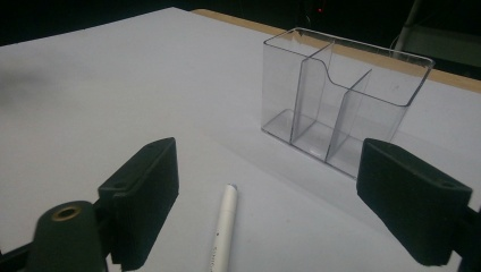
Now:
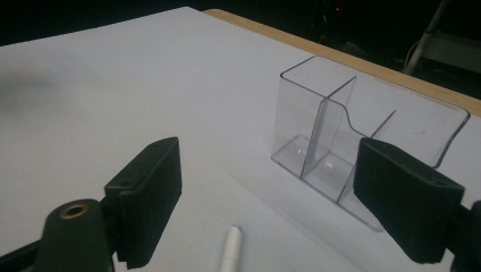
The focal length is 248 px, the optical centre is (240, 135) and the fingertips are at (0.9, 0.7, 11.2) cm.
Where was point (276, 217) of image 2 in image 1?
[268, 177]
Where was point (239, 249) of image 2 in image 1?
[235, 204]
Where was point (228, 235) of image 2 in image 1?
[224, 192]
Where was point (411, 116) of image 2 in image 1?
[385, 74]
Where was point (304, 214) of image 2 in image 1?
[295, 174]
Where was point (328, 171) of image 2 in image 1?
[315, 136]
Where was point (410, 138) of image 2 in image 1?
[386, 94]
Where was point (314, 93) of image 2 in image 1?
[296, 52]
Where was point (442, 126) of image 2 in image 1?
[413, 80]
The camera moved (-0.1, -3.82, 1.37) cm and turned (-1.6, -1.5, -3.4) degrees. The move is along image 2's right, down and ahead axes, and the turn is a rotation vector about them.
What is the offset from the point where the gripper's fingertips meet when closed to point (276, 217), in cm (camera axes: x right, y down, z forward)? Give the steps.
Match in image 1: (268, 177)
Lens distortion: small
Without the rotation = (268, 177) rotated by (1.6, 1.5, 3.4) degrees = (272, 172)
Parallax in y = 172 - 217 = -45 px
Pixels from centre = 172 - 135 = 37 px
Depth = (focal length * move down - pixels from centre * move ahead) / parallax = (248 * (-3.82) - 37 * 1.37) / (-45) = (-947.36 - 50.69) / (-45) = -998.05 / (-45) = 22.2 cm
Right of the camera = (x - centre x) * depth / focal length = (276 - 240) * 22.2 / 248 = 3.2 cm
Down from the camera = (y - centre y) * depth / focal length = (217 - 135) * 22.2 / 248 = 7.3 cm
From the fingertips = (right, down, depth) - fingertips = (3.2, 7.3, 22.2) - (0.9, 0.7, 11.2) = (2.3, 6.6, 11.0) cm
Between the fingers? no
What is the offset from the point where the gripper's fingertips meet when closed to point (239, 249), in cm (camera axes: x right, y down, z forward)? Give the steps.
Match in image 1: (235, 204)
Lens distortion: small
Without the rotation = (235, 204) rotated by (1.6, 1.5, 3.4) degrees = (238, 196)
Parallax in y = 196 - 249 = -53 px
Pixels from centre = 196 - 135 = 61 px
Depth = (focal length * move down - pixels from centre * move ahead) / parallax = (248 * (-3.82) - 61 * 1.37) / (-53) = (-947.36 - 83.57) / (-53) = -1030.93 / (-53) = 19.5 cm
Right of the camera = (x - centre x) * depth / focal length = (239 - 240) * 19.5 / 248 = -0.1 cm
Down from the camera = (y - centre y) * depth / focal length = (249 - 135) * 19.5 / 248 = 9.0 cm
From the fingertips = (right, down, depth) - fingertips = (-0.1, 9.0, 19.5) - (0.9, 0.7, 11.2) = (-1.0, 8.3, 8.3) cm
Between the fingers? no
